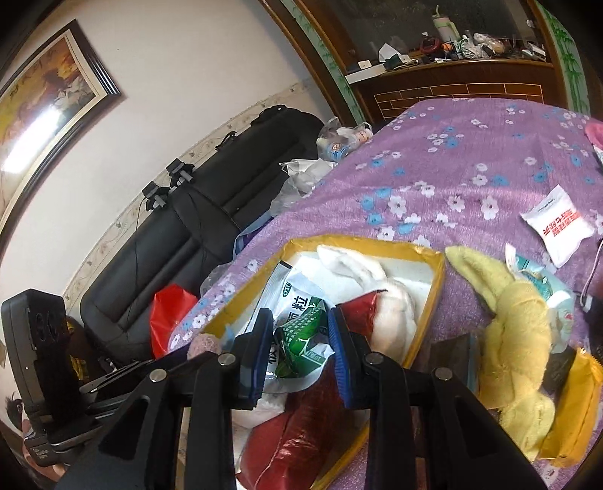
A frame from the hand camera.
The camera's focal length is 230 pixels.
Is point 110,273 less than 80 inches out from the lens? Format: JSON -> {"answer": true}
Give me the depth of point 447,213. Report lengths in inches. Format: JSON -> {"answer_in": 8.5}
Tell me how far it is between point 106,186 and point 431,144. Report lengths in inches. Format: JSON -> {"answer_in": 56.9}
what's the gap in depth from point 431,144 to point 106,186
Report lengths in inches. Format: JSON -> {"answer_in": 22.2}
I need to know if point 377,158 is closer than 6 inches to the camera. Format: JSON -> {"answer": false}
